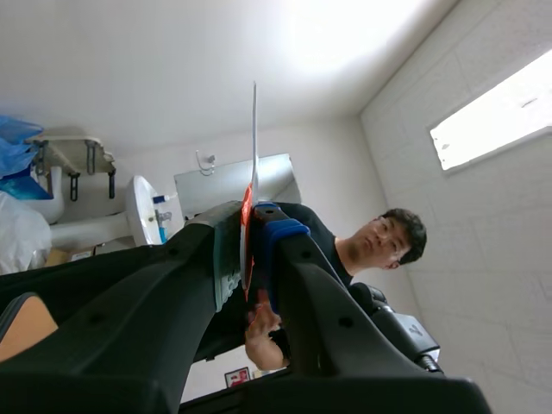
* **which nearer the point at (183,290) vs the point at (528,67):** point at (183,290)
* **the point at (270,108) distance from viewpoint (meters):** 2.16
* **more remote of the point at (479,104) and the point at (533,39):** point at (479,104)
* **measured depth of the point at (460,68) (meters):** 1.55
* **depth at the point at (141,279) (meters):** 0.07
